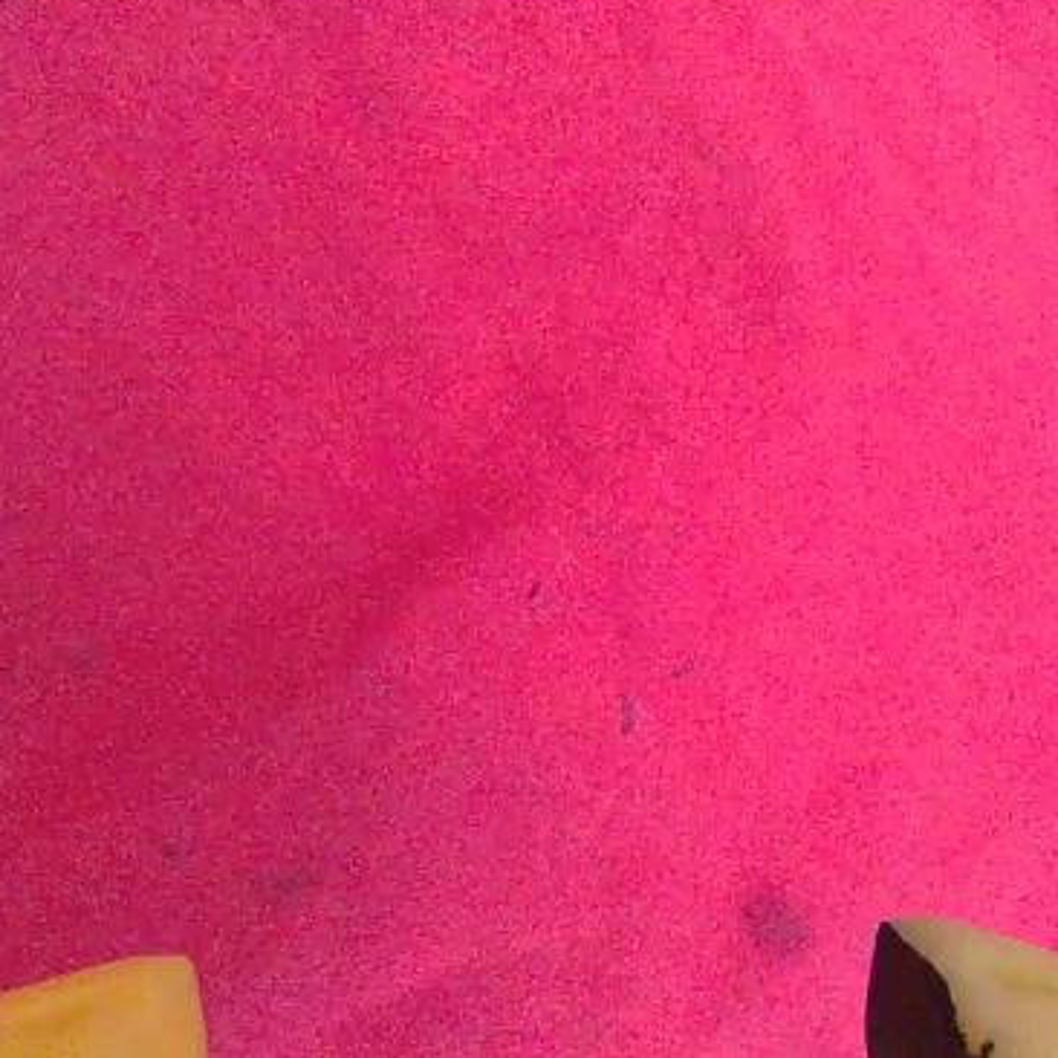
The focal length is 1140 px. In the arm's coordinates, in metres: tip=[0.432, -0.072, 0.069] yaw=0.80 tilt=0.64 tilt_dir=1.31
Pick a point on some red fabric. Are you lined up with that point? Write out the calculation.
Red fabric: pixel (478, 455)
Where the gripper would land if it went straight down: (291, 790)
Error right in the image ≈ 0.027 m
Error up in the image ≈ 0.040 m
Image right, in the arm's axes = (cos(yaw), sin(yaw)) = (cos(0.80), sin(0.80)) = (0.697, 0.717)
Image up, in the arm's axes = (-sin(yaw), cos(yaw)) = (-0.717, 0.697)
Move = error right · image right + error up · image up = 0.027 · (0.697, 0.717) + 0.040 · (-0.717, 0.697) = (-0.010, 0.047) m
New position = tip + move = (0.432, -0.072) + (-0.010, 0.047) = (0.422, -0.025) m
Distance to move = √((-0.010)² + 0.047²) = 0.048 m
Lined up (within 0.02 m)? 0.048 ≥ 0.02, so no
